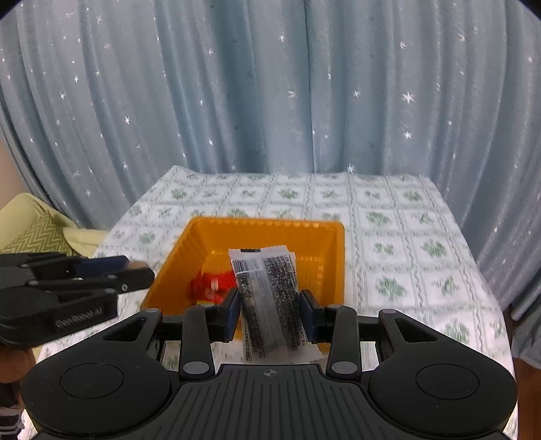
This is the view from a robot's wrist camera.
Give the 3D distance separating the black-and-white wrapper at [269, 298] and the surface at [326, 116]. 22 inches
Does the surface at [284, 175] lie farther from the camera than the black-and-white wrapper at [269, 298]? yes
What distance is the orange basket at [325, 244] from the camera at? 16 inches
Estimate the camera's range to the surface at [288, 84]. 20 inches
